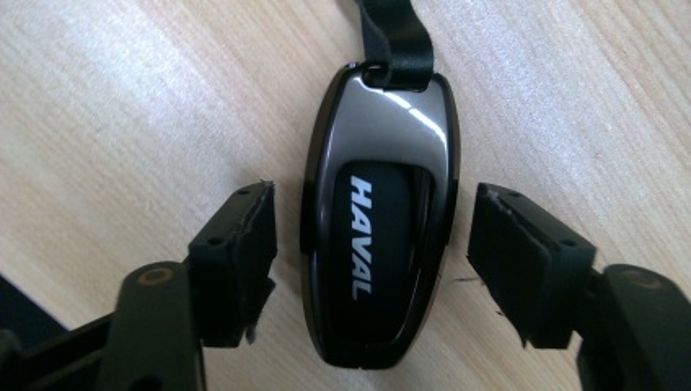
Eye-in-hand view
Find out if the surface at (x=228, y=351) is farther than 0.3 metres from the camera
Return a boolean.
false
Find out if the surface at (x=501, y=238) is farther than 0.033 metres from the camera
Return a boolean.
true
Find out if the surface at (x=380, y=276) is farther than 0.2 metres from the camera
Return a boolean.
false
